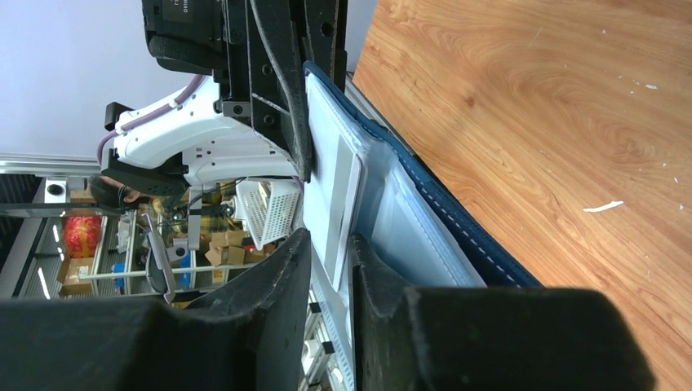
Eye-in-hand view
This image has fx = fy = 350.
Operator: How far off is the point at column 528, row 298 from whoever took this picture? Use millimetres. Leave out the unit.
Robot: 33
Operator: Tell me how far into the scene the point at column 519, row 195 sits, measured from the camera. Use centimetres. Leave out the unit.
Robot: 39.4
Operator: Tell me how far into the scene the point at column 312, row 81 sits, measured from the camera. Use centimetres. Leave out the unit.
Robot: 15.6
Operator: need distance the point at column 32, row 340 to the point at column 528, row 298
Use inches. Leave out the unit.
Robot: 1.8
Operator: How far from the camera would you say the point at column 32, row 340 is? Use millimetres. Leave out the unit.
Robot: 31
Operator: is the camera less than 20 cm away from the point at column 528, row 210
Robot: nope
